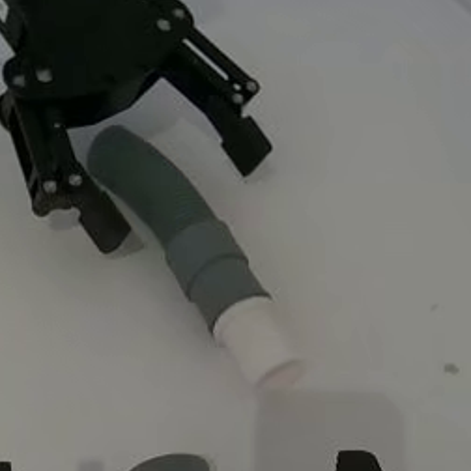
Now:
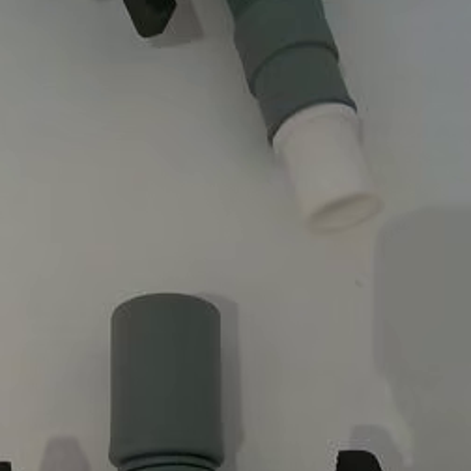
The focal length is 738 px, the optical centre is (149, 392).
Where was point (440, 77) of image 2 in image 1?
[323, 269]
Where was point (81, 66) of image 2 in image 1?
[43, 285]
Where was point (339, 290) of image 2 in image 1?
[287, 435]
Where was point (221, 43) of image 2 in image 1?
[153, 259]
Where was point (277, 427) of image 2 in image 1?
out of view
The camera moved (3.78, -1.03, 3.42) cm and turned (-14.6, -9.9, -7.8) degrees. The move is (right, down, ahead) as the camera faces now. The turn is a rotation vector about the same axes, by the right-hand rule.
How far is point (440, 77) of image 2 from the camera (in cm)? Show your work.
Match in image 1: (323, 269)
Lens distortion: small
Corrected for the turn = (323, 269) rotated by (14.6, 9.9, 7.8) degrees = (517, 87)
Disparity in x = 517 - 440 = 77 px
Pixels from centre = 517 - 149 = 368 px
Depth = (focal length * move right - pixels from centre * move ahead) / disparity = (738 * 3.78 - 368 * 3.42) / 77 = (2789.64 - 1258.56) / 77 = 1531.08 / 77 = 19.9 cm
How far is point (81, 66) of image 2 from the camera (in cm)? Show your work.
Match in image 1: (43, 285)
Lens distortion: small
Corrected for the turn = (43, 285) rotated by (14.6, 9.9, 7.8) degrees = (198, 77)
Disparity in x = 198 - 81 = 117 px
Pixels from centre = 198 - 149 = 49 px
Depth = (focal length * move right - pixels from centre * move ahead) / disparity = (738 * 3.78 - 49 * 3.42) / 117 = (2789.64 - 167.58) / 117 = 2622.06 / 117 = 22.4 cm
